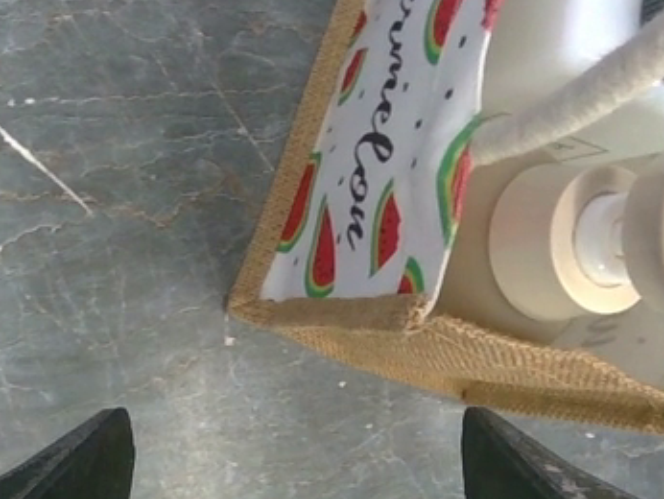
[request] Quick one: depth of the spot at (503,66)? Reply in plain English.
[reply] Approximately 22.6 centimeters.
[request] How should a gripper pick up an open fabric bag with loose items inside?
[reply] Lift it slowly by its handle and keep it upright so nothing falls out.
[request] Of the spot @ (582,2) and the spot at (12,229), which is a longer way from the camera? Reply in plain English.
[reply] That's the spot at (12,229).
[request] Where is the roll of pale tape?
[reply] Inside the burlap-trimmed bag
[request] Which is further off, the spot at (536,432) or the spot at (254,219)? Reply in plain English.
[reply] The spot at (536,432) sits farther back.
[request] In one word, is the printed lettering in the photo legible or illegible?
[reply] Legible
[request] Which of the spot at (87,194) and the spot at (367,480) is at the greater distance from the camera? Reply in plain English.
[reply] the spot at (367,480)
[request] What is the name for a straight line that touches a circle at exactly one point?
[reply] It is called a tangent.
